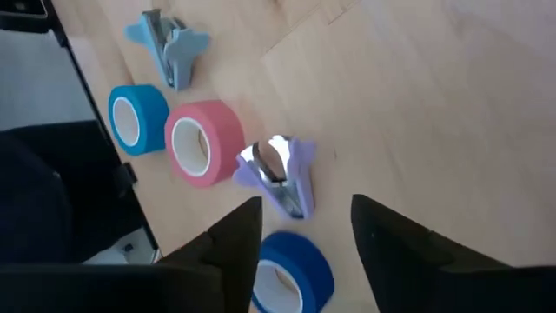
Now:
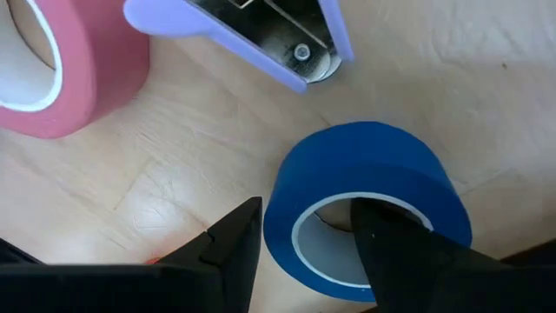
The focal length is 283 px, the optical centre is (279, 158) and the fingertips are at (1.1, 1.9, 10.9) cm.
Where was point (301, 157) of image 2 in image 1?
[277, 242]
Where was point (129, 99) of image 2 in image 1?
[228, 177]
